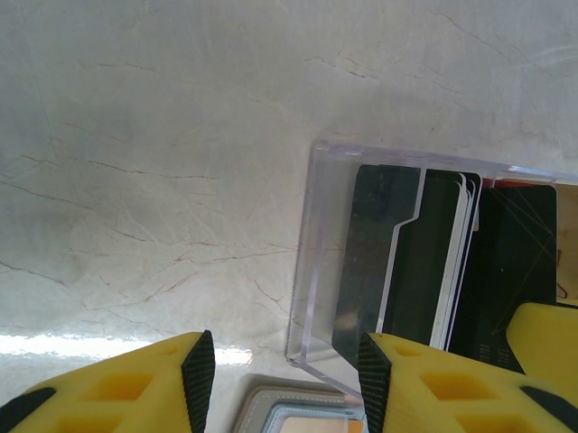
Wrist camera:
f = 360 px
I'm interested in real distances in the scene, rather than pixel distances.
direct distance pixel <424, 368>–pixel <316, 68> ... 5 in
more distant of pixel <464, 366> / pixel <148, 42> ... Pixel <148, 42>
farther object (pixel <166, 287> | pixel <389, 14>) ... Pixel <389, 14>
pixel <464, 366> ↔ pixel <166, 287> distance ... 4 in
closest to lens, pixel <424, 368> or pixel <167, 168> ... Pixel <424, 368>
